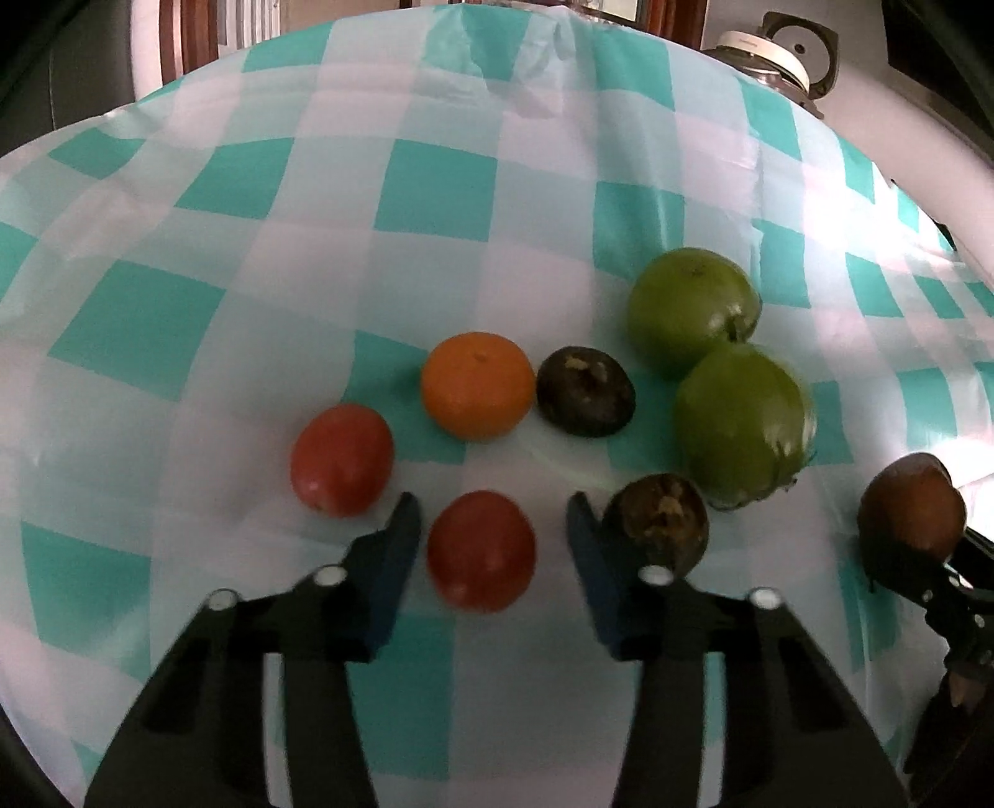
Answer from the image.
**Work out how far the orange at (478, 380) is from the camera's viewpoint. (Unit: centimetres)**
Around 13.0 centimetres

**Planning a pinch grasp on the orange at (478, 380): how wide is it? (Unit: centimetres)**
Around 4.1 centimetres

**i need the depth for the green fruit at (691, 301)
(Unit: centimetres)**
Around 13.7 centimetres

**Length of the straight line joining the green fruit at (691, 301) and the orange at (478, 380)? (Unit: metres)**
Around 0.092 metres

